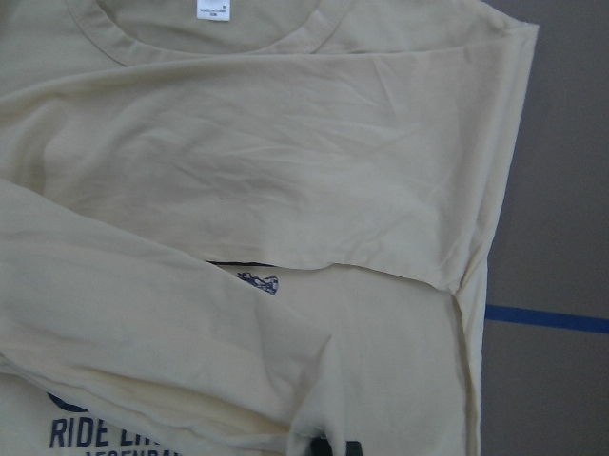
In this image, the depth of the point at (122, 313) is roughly 22.0 centimetres.
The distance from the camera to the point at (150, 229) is 28.2 centimetres.
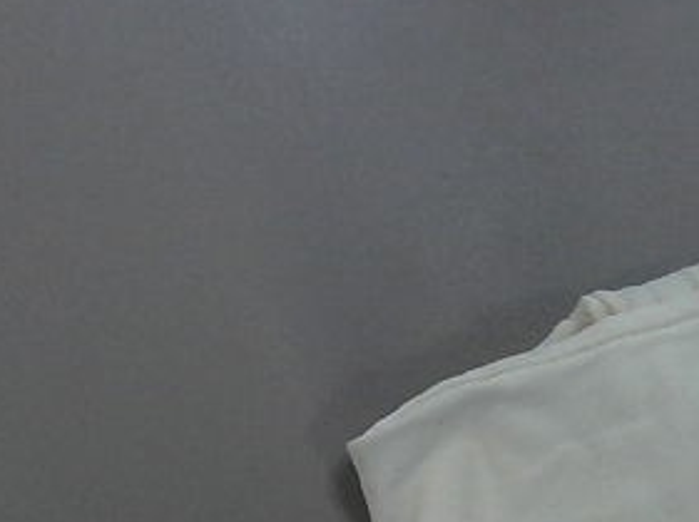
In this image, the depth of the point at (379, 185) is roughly 28.2 centimetres.
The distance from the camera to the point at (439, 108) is 29.2 centimetres.
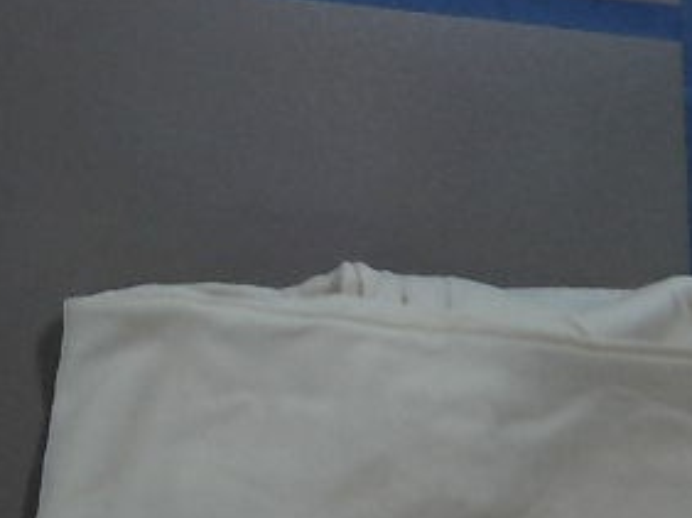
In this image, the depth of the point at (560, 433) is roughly 26.9 centimetres.
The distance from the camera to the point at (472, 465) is 26.2 centimetres.
